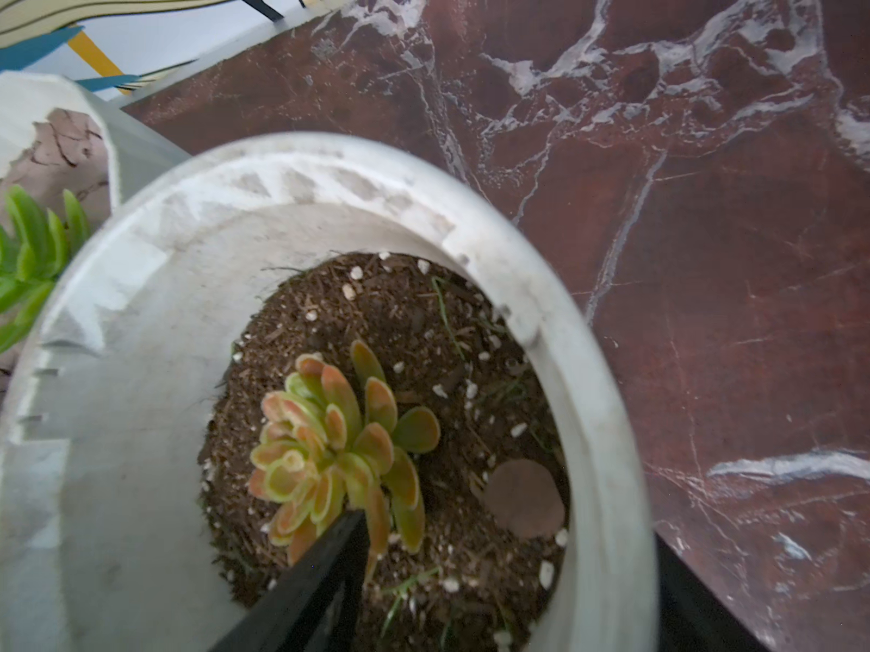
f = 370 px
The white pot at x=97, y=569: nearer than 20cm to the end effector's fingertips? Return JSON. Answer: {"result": true}
